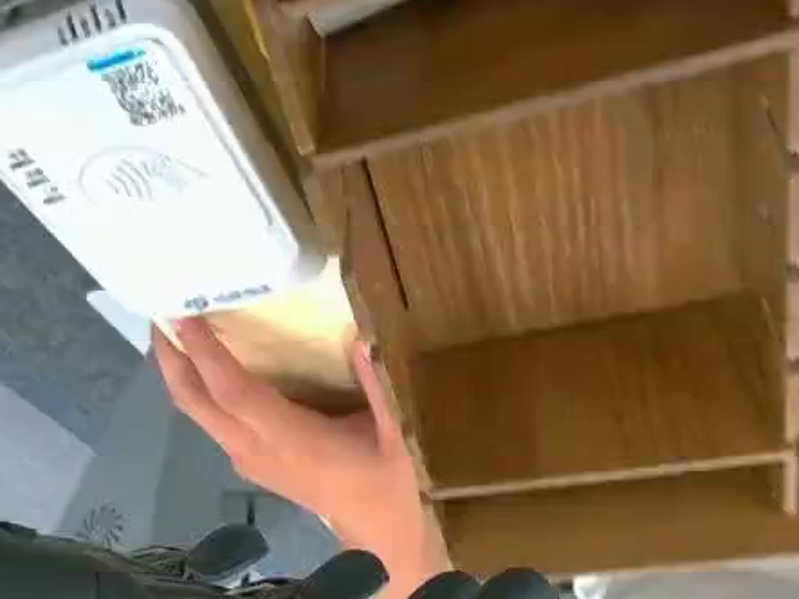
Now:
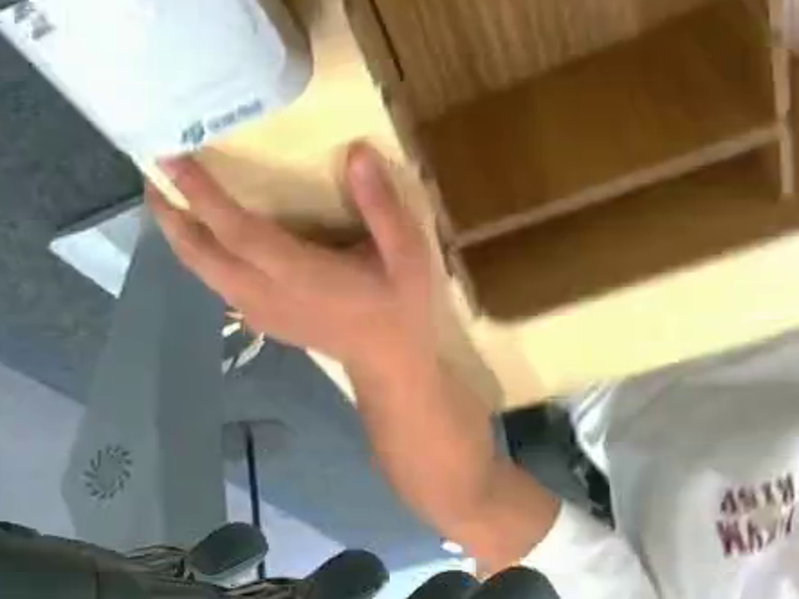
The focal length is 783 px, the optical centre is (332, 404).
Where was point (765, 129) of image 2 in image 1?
[771, 453]
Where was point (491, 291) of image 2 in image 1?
[465, 538]
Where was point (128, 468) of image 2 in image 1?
[119, 534]
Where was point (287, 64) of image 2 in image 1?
[300, 256]
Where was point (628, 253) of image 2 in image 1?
[614, 537]
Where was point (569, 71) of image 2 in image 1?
[580, 333]
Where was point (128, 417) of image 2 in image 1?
[129, 483]
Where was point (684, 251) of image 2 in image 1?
[672, 550]
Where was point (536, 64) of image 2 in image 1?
[548, 319]
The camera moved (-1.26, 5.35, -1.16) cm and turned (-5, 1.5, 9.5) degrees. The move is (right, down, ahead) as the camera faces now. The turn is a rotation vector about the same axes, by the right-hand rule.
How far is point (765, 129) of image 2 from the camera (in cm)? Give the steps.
Same point in image 1: (771, 453)
Lens distortion: small
Corrected for the turn = (771, 453) rotated by (5, -1.5, -9.5) degrees = (742, 314)
Disparity in y = 314 - 129 = 185 px
Pixels from centre = 314 - 404 = -90 px
Depth = (focal length × move down - pixels from centre × move ahead) / disparity = (783 × 5.35 - (-90) × (-1.16)) / 185 = (4189.05 - 104.4) / 185 = 4084.65 / 185 = 22.1 cm
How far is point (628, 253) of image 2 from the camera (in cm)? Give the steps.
Same point in image 1: (614, 537)
Lens distortion: small
Corrected for the turn = (614, 537) rotated by (5, -1.5, -9.5) degrees = (601, 421)
Disparity in y = 421 - 253 = 168 px
Pixels from centre = 421 - 404 = 17 px
Depth = (focal length × move down - pixels from centre × move ahead) / disparity = (783 × 5.35 - 17 × (-1.16)) / 168 = (4189.05 - (-19.72)) / 168 = 4208.77 / 168 = 25.1 cm
